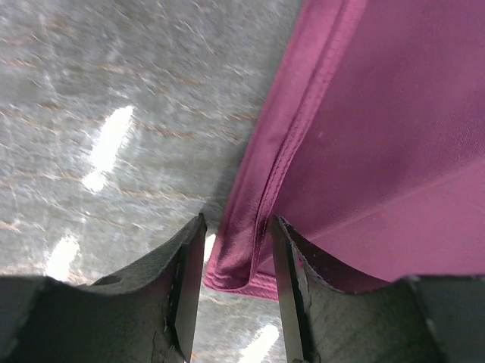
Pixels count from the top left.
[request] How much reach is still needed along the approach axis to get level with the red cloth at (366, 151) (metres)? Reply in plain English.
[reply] Close to 0.023 metres.
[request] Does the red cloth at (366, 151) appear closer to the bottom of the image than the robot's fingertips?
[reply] No.
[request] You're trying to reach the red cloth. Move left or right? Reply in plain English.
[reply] From what I can see, right.
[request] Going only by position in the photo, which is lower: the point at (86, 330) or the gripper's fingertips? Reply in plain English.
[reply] In the photo, the point at (86, 330) appears lower than the gripper's fingertips.
